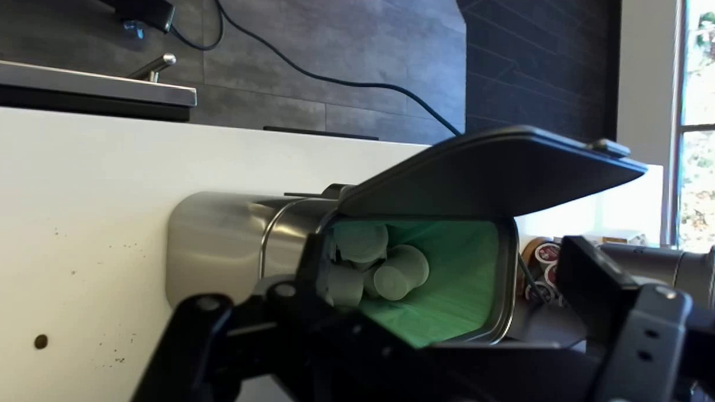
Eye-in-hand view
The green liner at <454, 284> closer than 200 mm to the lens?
No.
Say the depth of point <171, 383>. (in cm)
About 8.2 cm.
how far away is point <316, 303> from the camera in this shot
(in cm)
About 10.9 cm.
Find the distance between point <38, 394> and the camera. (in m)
About 0.328 m.
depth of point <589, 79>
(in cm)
About 339.3 cm.
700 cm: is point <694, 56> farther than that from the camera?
No.
